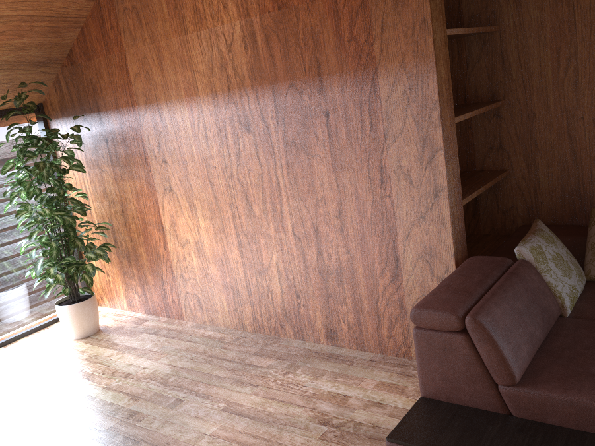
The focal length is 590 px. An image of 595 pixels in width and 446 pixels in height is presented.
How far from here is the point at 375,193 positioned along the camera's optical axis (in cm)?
277

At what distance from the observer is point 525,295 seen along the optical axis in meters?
2.25

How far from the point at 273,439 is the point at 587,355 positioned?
1.27 m

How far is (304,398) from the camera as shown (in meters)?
2.72

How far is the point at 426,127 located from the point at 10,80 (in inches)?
108

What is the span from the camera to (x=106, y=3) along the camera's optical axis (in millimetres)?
3513

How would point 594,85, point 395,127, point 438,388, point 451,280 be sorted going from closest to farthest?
point 438,388 < point 451,280 < point 395,127 < point 594,85

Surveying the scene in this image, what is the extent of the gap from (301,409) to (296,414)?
0.14 ft

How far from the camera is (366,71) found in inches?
103

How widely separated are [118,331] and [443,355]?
253 centimetres

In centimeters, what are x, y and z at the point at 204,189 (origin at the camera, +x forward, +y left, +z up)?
(346, 55, 20)

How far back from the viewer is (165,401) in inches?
115

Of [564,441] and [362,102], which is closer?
[564,441]

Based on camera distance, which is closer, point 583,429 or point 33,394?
point 583,429

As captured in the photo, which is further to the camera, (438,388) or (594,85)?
(594,85)

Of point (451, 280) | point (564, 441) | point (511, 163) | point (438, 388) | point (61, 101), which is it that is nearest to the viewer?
point (564, 441)

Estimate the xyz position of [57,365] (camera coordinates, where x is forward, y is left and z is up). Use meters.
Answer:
(3.56, 1.45, -0.86)

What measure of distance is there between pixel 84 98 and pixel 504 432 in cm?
326

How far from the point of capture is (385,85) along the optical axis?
2587 mm

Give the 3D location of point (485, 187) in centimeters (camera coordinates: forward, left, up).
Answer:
(291, -93, 18)

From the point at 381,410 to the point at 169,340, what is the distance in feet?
5.31

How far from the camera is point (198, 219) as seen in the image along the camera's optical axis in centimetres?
357

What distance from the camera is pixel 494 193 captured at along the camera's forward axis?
330 cm
